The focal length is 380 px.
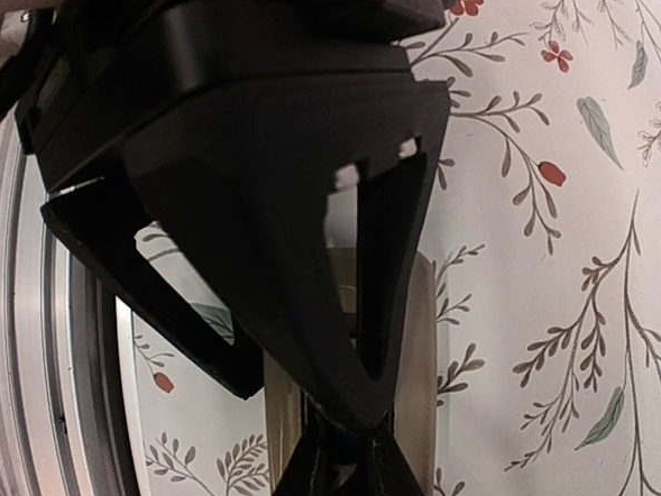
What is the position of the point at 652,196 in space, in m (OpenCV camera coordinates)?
(0.126, -0.019, 0.111)

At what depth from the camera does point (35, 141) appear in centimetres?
6.3

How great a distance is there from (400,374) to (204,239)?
0.071 meters

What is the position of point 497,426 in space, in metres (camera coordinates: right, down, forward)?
(0.054, 0.059, 0.108)

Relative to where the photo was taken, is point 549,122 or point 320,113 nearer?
point 320,113

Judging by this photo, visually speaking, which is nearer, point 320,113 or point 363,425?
point 320,113

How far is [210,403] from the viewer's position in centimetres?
11.9

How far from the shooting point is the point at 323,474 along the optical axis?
0.225 ft

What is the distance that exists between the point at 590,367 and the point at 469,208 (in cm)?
7.1

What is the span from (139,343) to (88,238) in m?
0.061

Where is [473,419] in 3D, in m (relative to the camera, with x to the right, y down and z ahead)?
(0.046, 0.056, 0.109)

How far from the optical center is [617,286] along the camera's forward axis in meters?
0.109

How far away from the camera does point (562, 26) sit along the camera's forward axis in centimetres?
12.5

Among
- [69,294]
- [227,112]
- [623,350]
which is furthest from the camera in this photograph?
[69,294]

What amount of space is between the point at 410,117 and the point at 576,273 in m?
0.092

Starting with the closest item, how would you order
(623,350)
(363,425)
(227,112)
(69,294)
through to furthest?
1. (227,112)
2. (363,425)
3. (623,350)
4. (69,294)

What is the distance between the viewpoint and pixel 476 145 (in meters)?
0.122

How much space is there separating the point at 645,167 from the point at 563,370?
8.7 centimetres

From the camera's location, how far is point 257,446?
0.378ft

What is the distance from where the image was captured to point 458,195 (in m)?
0.120

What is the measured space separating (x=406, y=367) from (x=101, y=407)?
0.133 meters

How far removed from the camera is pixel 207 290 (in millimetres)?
125

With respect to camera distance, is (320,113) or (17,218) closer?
(320,113)
